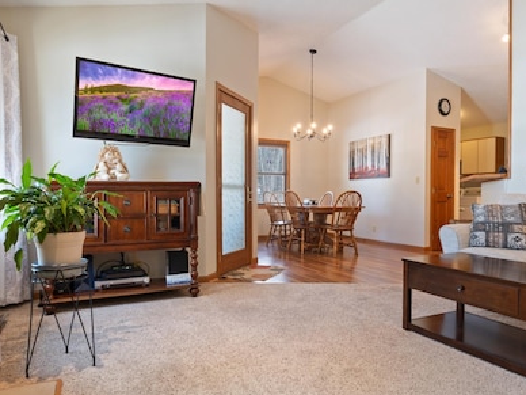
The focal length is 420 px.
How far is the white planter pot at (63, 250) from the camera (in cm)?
214.1
